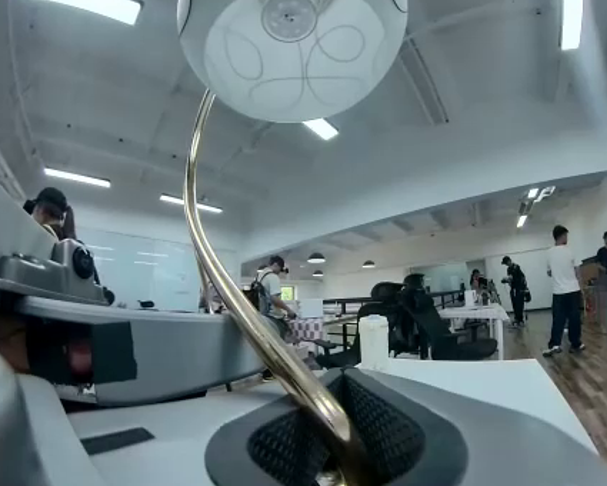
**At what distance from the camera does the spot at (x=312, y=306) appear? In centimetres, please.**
approximately 272.0 cm

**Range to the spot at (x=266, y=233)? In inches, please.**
approximately 201.7 in

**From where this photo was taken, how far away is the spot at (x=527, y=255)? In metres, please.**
approximately 3.651 m

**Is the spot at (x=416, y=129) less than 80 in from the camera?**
no

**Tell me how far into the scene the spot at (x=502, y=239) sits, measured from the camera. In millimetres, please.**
approximately 3983 mm

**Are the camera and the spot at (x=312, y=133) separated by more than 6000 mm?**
no

